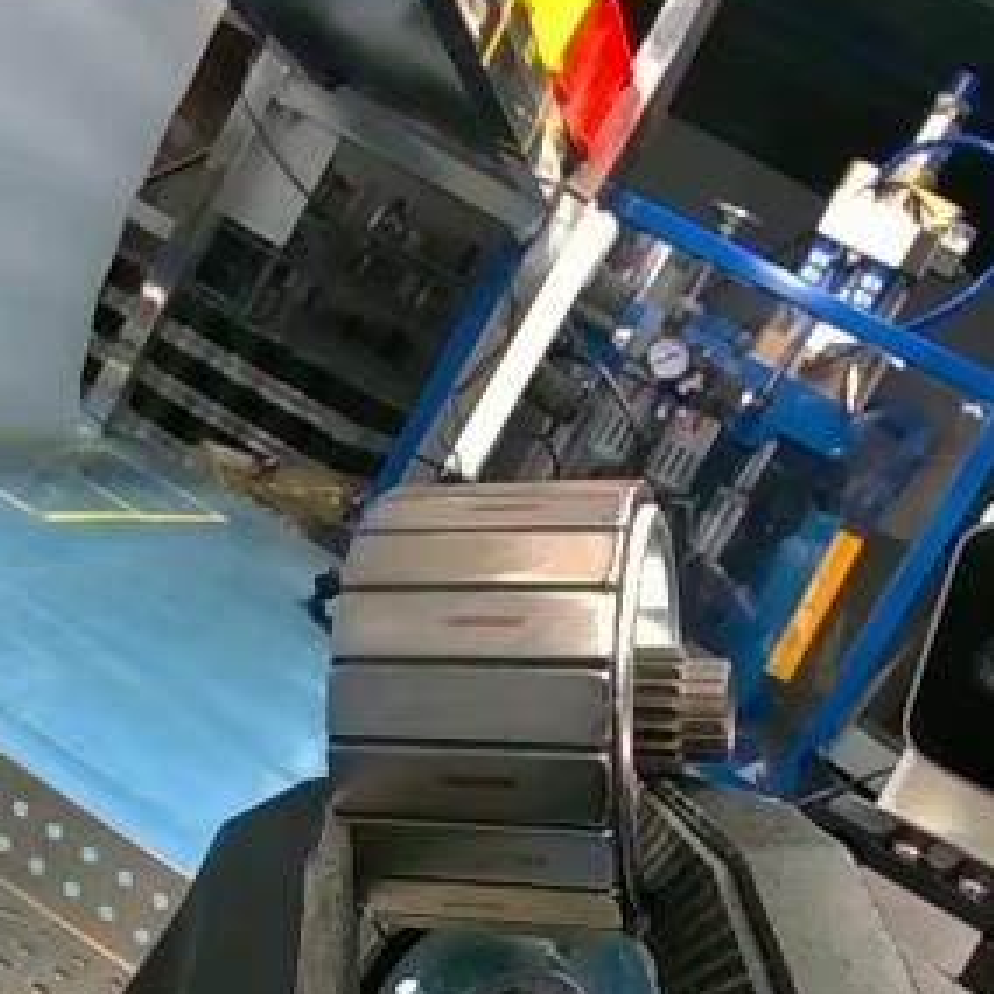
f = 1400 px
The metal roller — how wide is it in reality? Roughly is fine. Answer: 1 in
